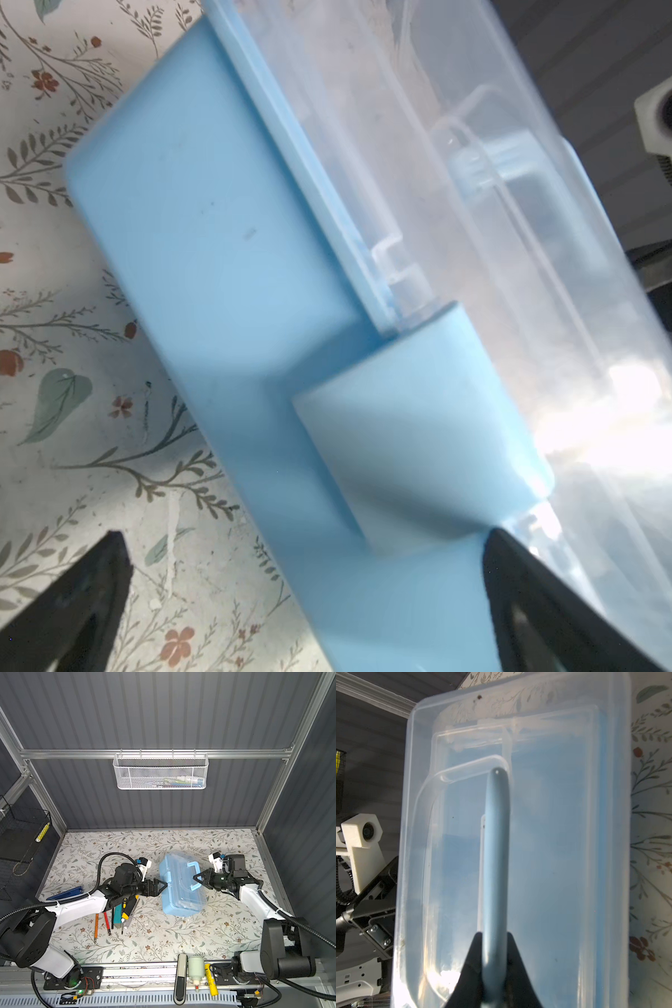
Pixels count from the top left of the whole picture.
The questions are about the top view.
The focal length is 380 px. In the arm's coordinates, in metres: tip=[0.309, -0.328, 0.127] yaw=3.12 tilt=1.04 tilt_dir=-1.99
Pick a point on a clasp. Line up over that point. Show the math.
Clasp: pixel (412, 443)
Where the gripper would land: (169, 545)
Offset right in the picture ≈ 0.014 m
Offset up in the picture ≈ 0.022 m
Picture right, in the arm's axes = (cos(yaw), sin(yaw)) = (cos(3.12), sin(3.12)) = (-1.000, 0.022)
Picture up, in the arm's axes = (-sin(yaw), cos(yaw)) = (-0.022, -1.000)
Move = offset right × picture right + offset up × picture up = 0.014 × (-1.000, 0.022) + 0.022 × (-0.022, -1.000) = (-0.014, -0.022) m
Goal = tip + move = (0.309, -0.328) + (-0.014, -0.022) = (0.295, -0.350) m
Distance to move = √((-0.014)² + (-0.022)²) = 0.026 m
Lined up already (within 0.02 m)? 0.026 ≥ 0.02, so no
